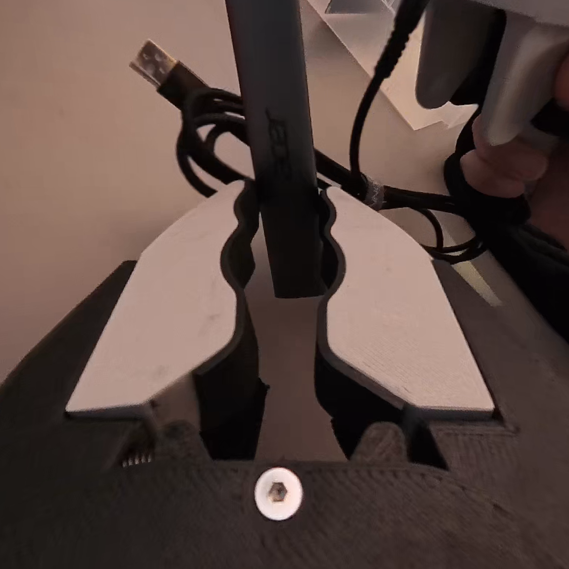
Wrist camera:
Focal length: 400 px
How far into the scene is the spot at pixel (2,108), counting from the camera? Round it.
around 17 centimeters
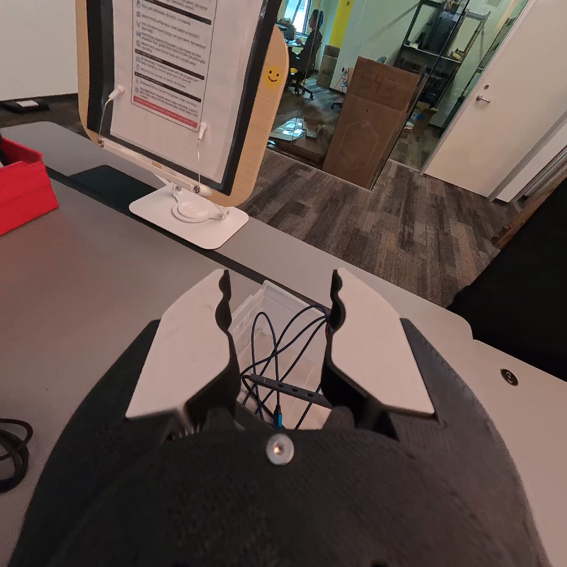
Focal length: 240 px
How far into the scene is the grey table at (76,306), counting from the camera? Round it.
around 35 centimeters
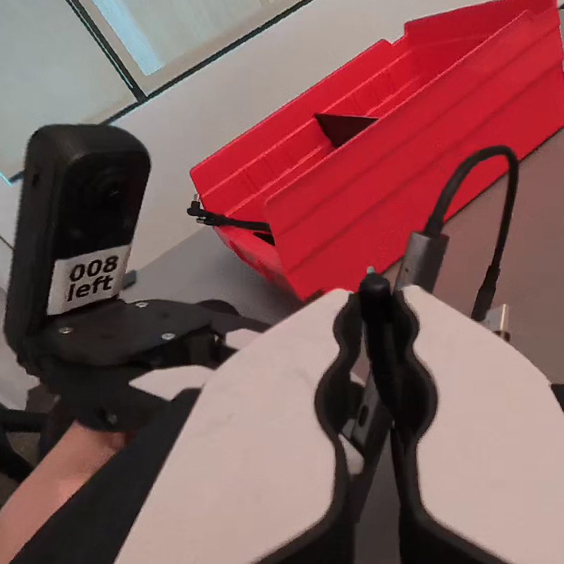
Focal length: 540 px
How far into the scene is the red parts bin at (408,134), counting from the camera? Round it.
around 38 centimeters
